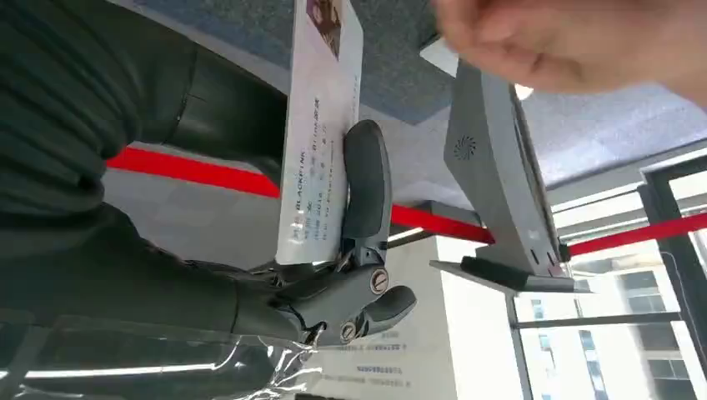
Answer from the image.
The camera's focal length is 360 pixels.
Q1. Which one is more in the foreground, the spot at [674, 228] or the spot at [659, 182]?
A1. the spot at [674, 228]

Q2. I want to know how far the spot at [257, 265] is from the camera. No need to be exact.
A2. 5.7 meters

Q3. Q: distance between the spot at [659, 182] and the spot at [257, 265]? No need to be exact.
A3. 5.0 meters

